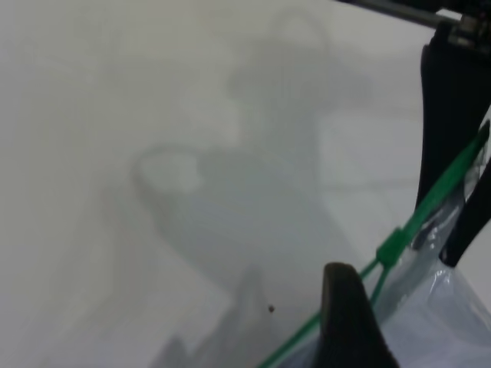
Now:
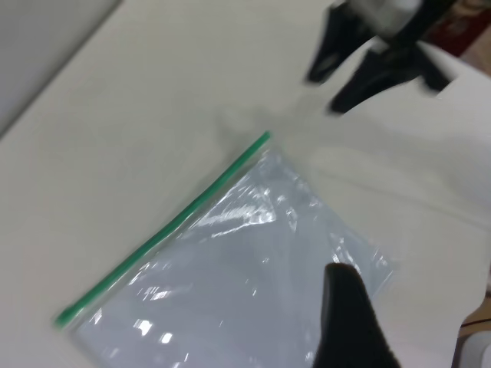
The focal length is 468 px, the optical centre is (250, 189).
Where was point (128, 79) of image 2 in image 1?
out of view
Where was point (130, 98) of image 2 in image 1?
out of view
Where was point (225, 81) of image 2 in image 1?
out of view
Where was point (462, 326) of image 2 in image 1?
out of view
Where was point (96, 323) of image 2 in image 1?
out of view
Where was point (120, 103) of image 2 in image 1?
out of view
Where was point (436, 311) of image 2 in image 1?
out of view
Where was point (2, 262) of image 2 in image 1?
out of view
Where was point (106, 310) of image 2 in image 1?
out of view
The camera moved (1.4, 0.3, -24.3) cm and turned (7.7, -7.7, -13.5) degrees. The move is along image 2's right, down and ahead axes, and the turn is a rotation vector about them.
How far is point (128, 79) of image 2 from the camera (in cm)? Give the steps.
Match in image 1: out of view, so can't triangulate
Estimated depth ≈ 57.9 cm
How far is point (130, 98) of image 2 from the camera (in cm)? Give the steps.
Match in image 1: out of view, so can't triangulate
Estimated depth ≈ 57.0 cm
